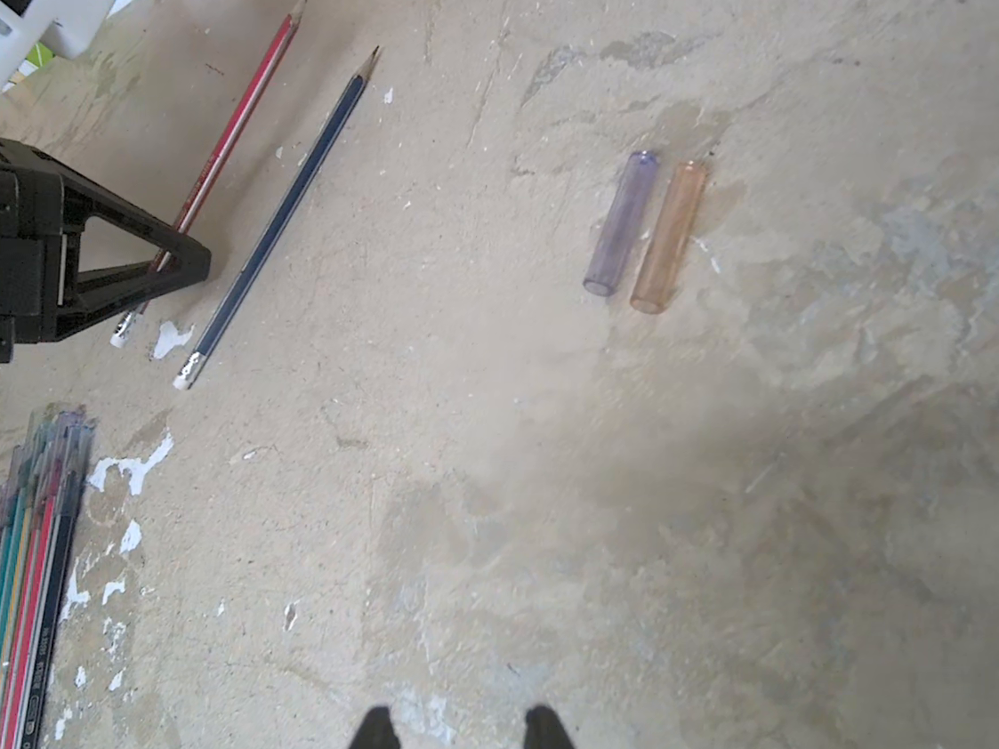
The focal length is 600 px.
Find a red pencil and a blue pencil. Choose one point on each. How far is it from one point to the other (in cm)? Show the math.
Red pencil: pixel (241, 119), depth ~ 33.7 cm
Blue pencil: pixel (287, 201), depth ~ 29.7 cm
Gap in the image plane ~ 6.7 cm
Depth gap = 33.7 - 29.7 = 4.0 cm
Straight-line distance = sqrt(gap in the image plane**2 + depth gap**2) = sqrt(6.7**2 + 4.0**2) = 7.8 cm
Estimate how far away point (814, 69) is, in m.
0.189
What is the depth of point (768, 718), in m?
0.144
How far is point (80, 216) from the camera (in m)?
0.238
